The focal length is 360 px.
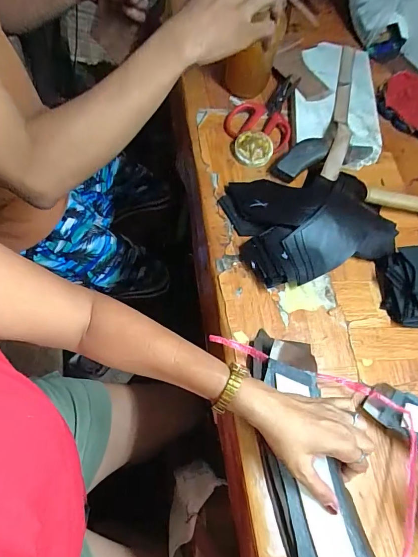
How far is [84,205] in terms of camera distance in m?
0.791

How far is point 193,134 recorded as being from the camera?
2.006ft

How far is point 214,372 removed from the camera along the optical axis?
352mm

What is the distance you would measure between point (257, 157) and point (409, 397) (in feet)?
1.327

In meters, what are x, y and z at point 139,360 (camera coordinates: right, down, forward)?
(-0.075, 0.091, 0.364)

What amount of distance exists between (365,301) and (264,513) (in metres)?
0.311

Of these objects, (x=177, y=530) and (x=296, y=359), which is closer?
(x=296, y=359)

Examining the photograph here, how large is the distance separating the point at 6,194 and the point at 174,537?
0.625m

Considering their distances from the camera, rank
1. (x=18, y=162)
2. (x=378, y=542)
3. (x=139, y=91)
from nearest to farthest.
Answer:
(x=378, y=542), (x=18, y=162), (x=139, y=91)

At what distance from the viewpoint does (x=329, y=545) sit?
32.2cm

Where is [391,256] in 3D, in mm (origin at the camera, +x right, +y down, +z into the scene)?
(252, -21, 528)

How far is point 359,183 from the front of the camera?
608 millimetres

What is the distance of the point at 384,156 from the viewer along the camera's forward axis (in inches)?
26.42

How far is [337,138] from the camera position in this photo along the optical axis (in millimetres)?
611

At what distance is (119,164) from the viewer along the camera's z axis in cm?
88.6

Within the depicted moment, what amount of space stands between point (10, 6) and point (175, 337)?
780mm

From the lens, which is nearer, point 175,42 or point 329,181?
point 175,42

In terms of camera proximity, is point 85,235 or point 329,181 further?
point 85,235

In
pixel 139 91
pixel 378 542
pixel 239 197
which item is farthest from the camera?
pixel 239 197

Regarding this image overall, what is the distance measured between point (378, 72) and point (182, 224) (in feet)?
1.628

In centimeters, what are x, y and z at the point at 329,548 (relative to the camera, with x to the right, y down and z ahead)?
(11.9, 27.0, 32.1)

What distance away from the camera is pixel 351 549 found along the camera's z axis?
12.78 inches

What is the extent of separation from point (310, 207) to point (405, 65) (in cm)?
49.2
